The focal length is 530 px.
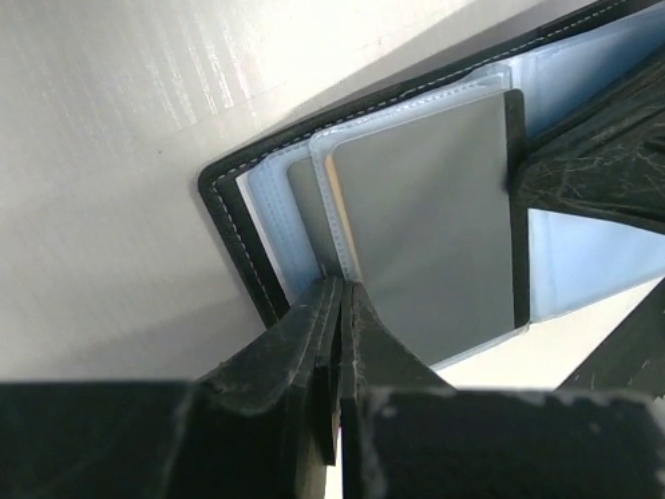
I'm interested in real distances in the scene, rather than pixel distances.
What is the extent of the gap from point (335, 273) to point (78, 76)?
7.7 centimetres

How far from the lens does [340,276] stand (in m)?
0.145

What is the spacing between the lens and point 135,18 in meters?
0.105

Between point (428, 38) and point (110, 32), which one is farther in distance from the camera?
point (428, 38)

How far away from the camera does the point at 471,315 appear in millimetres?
169

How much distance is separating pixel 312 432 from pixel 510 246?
109 mm

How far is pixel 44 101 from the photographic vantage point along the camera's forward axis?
10.2cm

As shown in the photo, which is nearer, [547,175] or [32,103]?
[32,103]

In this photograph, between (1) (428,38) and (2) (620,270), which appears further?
(2) (620,270)

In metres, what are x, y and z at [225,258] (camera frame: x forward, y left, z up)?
(0.137, 0.027, -0.002)

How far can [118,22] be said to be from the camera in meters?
0.104

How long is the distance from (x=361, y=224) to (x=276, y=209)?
0.076 feet

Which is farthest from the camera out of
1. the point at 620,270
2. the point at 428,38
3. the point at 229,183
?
the point at 620,270

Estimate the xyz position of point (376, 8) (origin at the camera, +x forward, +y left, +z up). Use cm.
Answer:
(13.5, -1.2, 6.4)

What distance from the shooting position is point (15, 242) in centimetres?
10.8

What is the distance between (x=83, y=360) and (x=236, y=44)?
81 mm

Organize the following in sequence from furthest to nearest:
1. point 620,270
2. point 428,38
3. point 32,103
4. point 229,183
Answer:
point 620,270 → point 428,38 → point 229,183 → point 32,103

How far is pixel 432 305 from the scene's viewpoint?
161 millimetres

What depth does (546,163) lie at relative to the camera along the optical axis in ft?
0.467

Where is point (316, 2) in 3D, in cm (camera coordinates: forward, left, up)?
(12.5, 0.4, 6.0)

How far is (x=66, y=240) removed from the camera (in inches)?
4.47

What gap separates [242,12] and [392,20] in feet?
0.145

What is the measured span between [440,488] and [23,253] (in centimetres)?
10.7
